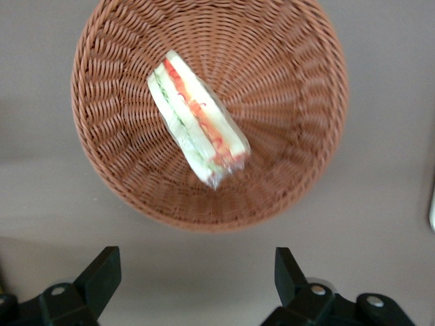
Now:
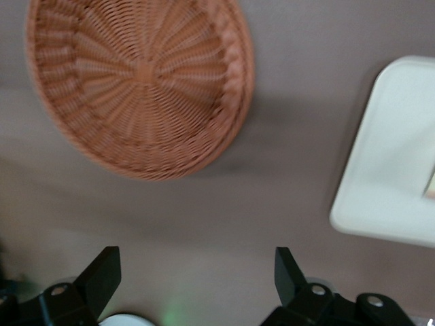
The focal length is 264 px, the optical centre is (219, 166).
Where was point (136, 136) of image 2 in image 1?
[202, 183]
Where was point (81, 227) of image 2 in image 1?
[139, 304]
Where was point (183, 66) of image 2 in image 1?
[250, 93]
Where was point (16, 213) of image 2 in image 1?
hidden
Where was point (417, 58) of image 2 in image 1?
out of view
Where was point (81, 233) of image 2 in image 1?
[139, 311]
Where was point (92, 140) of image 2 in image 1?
[155, 198]
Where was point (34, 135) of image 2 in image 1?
[74, 206]
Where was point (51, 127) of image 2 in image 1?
[94, 193]
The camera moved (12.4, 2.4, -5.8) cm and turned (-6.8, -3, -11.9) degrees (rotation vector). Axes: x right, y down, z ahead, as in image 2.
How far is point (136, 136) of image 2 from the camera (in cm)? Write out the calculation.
Same point in image 1: (202, 183)
Lens distortion: small
With the camera's turn undone = (202, 183) rotated by (6.8, 3, 11.9) degrees = (216, 149)
Shift in x = 216 - 136 = 80 px
Pixels from centre = 216 - 219 = -3 px
Depth = (focal length · move right - pixels from centre · move ahead) / shift = (264 · 12.4 - (-3) · (-5.8)) / 80 = (3273.6 - 17.4) / 80 = 3256.2 / 80 = 40.7 cm
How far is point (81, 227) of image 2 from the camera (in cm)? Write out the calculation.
Same point in image 1: (139, 304)
Lens distortion: small
With the camera's turn undone = (139, 304) rotated by (6.8, 3, 11.9) degrees = (135, 248)
Shift in x = 135 - 81 = 54 px
Pixels from centre = 135 - 219 = -84 px
Depth = (focal length · move right - pixels from centre · move ahead) / shift = (264 · 12.4 - (-84) · (-5.8)) / 54 = (3273.6 - 487.2) / 54 = 2786.4 / 54 = 51.6 cm
